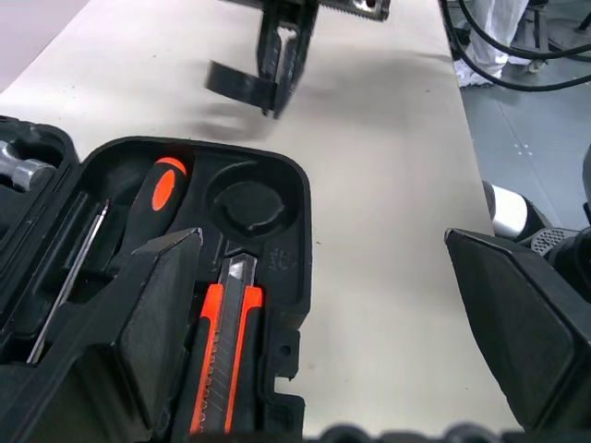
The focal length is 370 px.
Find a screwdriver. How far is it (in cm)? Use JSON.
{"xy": [157, 202], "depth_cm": 20.8}
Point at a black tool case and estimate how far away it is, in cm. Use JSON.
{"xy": [114, 377], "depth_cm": 6.1}
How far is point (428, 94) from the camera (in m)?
0.321
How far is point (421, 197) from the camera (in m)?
0.252
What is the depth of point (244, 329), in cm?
17.3
